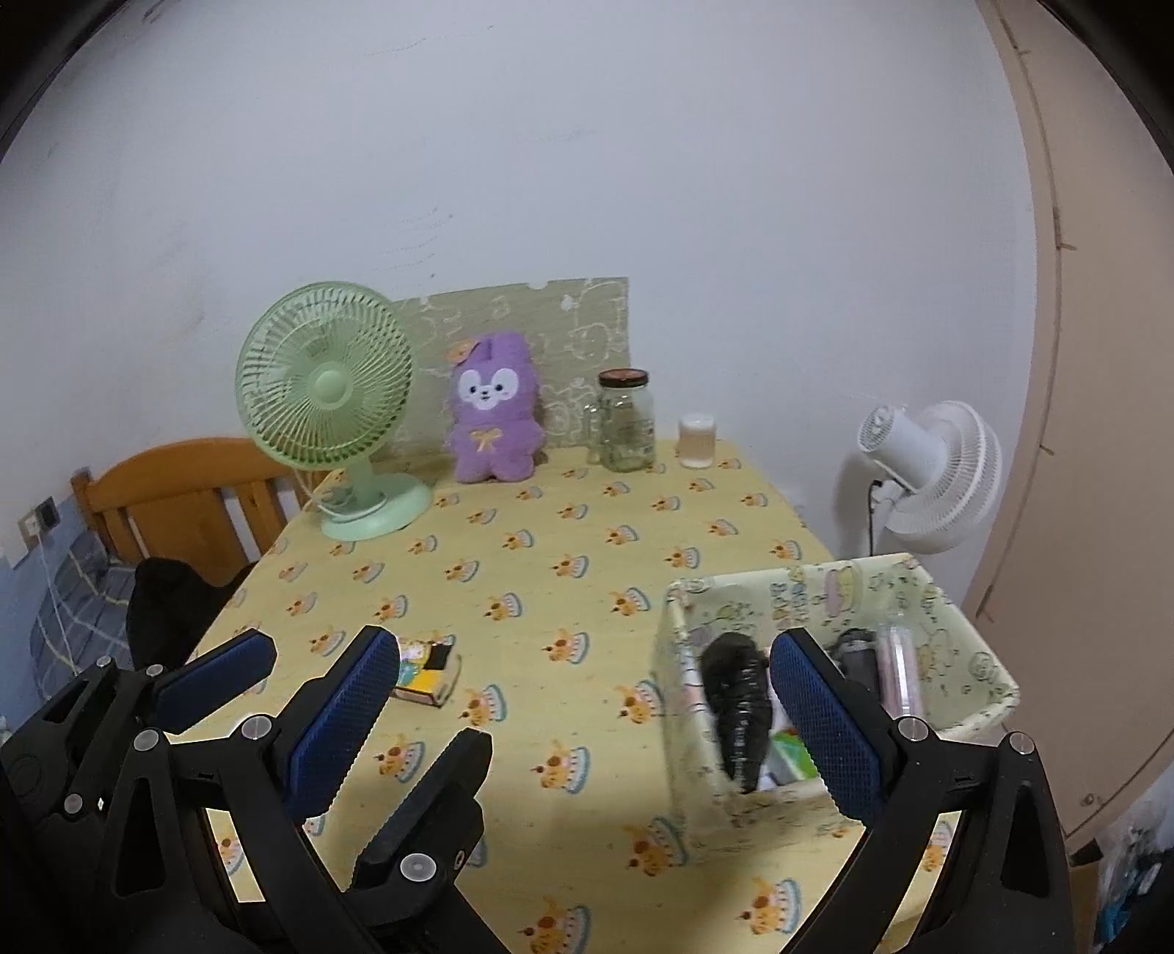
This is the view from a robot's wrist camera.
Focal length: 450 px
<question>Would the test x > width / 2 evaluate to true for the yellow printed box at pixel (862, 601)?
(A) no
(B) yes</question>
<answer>(B)</answer>
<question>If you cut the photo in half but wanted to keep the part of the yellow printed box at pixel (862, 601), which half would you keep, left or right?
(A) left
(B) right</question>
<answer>(B)</answer>
